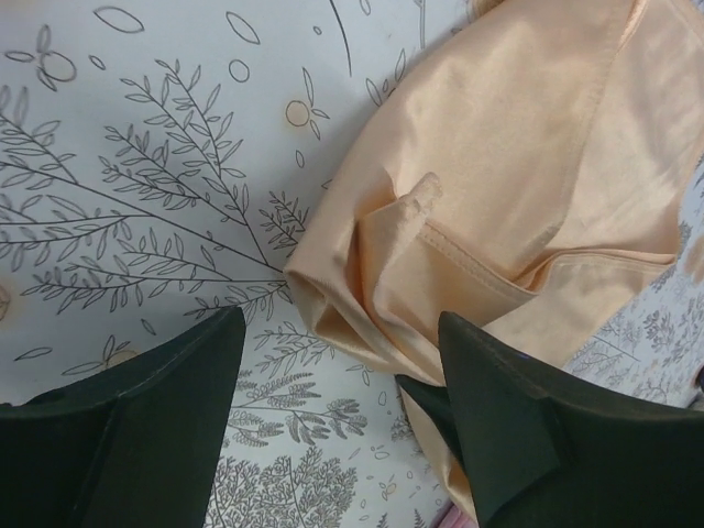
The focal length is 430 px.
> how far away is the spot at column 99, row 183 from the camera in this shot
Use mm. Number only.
116
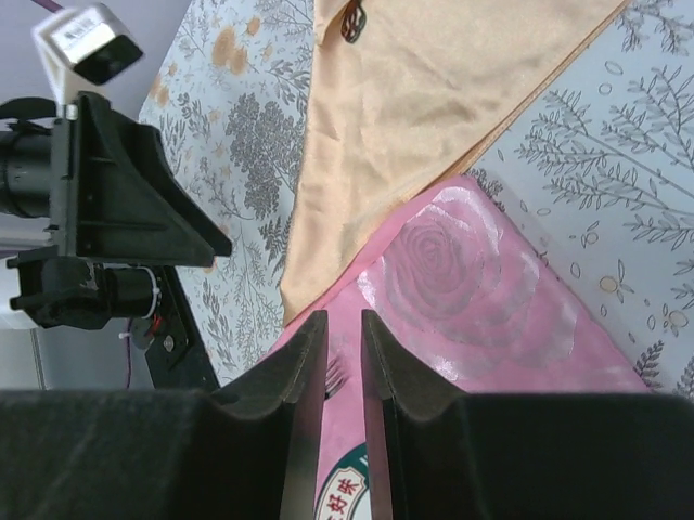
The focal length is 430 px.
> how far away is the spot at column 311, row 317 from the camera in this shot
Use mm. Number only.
132
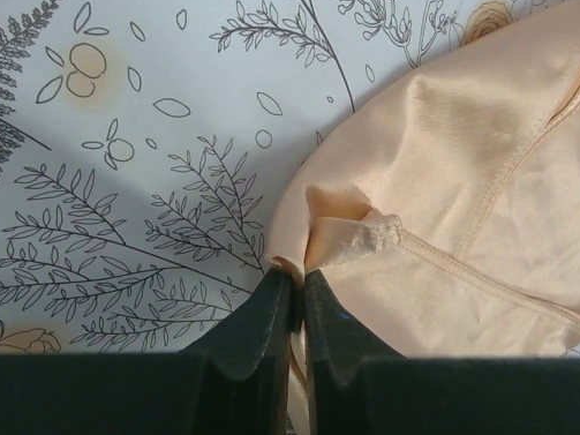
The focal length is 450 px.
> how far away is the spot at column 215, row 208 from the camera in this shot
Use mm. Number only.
148
